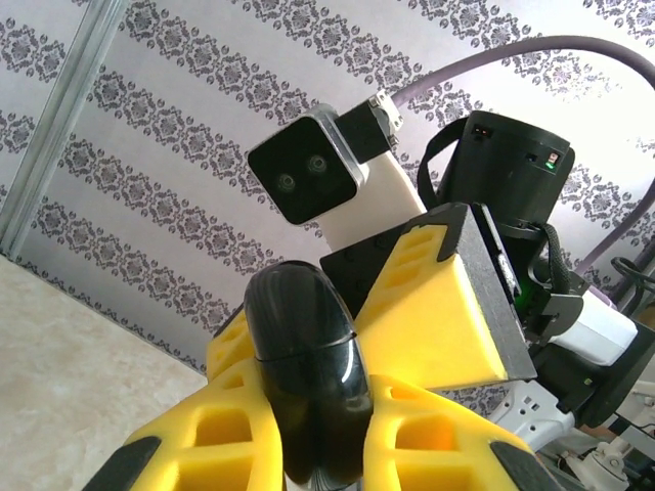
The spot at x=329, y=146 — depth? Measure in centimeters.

16.8 cm.

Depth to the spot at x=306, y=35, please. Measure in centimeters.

66.6 cm.

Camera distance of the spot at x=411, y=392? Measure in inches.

3.2 in.

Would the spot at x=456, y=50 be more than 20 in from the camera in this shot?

Yes.

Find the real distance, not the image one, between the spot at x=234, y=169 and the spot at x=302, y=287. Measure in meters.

0.668 m.

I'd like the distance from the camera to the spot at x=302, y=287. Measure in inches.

3.2 in.

